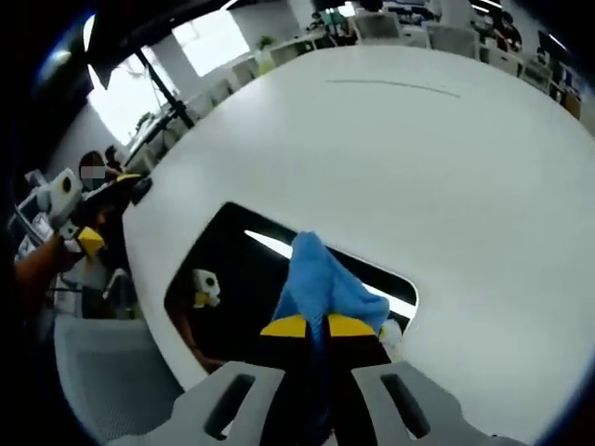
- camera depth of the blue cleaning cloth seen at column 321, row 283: 11.1 cm.
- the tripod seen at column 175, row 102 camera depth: 62.0 cm.
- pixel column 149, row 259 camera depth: 24.0 cm.
